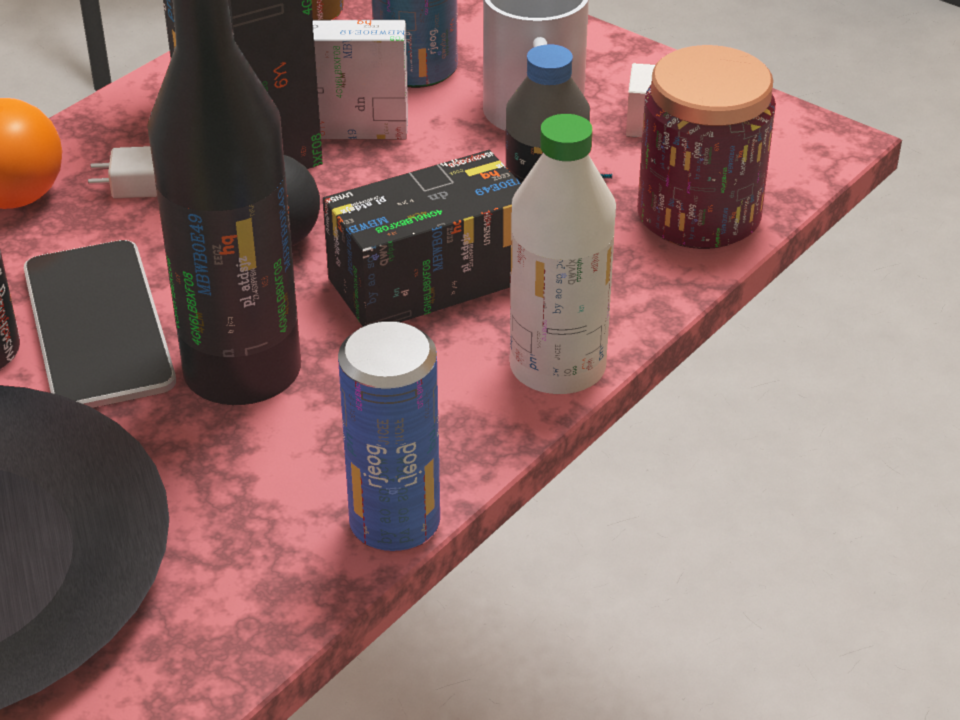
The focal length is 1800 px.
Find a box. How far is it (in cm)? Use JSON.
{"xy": [421, 239], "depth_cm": 115.4}
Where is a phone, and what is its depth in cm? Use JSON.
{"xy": [98, 324], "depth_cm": 117.6}
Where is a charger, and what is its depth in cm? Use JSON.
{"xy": [128, 173], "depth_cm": 128.0}
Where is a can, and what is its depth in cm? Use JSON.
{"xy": [391, 435], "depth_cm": 96.9}
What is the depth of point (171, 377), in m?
1.14
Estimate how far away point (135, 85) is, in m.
1.41
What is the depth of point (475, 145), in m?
1.35
